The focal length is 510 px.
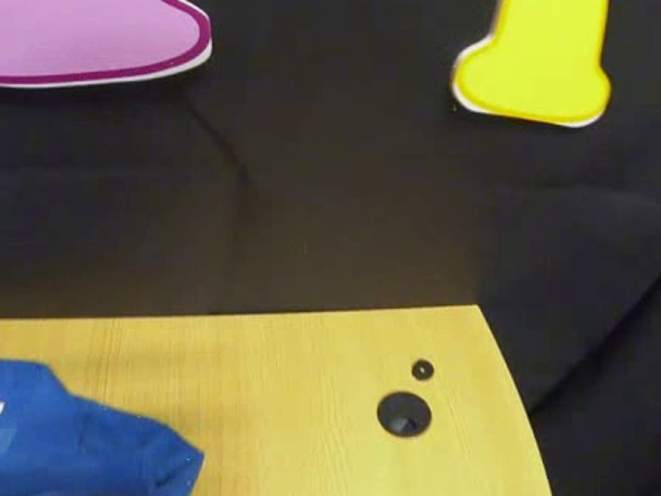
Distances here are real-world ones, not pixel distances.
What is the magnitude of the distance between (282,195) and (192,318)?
0.228m

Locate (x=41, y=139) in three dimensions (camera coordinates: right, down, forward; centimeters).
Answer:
(-18.7, -9.0, 29.0)

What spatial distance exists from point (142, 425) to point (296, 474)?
0.488 feet

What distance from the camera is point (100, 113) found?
285mm

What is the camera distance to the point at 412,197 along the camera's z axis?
0.414 meters

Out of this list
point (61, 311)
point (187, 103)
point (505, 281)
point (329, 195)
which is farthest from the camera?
point (505, 281)

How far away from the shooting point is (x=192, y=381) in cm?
46.3

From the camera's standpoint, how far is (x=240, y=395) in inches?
18.17

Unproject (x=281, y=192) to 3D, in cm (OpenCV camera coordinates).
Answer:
(-3.7, -4.8, 38.6)

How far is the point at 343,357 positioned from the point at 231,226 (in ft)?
0.701

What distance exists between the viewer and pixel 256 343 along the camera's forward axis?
20.48 inches

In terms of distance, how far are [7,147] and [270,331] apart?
1.148 feet

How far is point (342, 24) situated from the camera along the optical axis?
27.9 centimetres

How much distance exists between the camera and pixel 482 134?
371 mm

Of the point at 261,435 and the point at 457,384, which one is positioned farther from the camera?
the point at 457,384

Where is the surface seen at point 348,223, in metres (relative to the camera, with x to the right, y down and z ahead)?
(0.016, -0.023, 0.430)

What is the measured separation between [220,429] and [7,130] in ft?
1.119

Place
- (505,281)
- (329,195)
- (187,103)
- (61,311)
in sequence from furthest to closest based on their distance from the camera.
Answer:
(505,281), (61,311), (329,195), (187,103)

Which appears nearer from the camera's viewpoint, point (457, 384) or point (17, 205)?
point (17, 205)

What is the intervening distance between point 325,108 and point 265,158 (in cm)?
6.1

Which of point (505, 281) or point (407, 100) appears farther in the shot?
point (505, 281)

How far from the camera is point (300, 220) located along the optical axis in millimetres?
418

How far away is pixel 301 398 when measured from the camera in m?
0.471
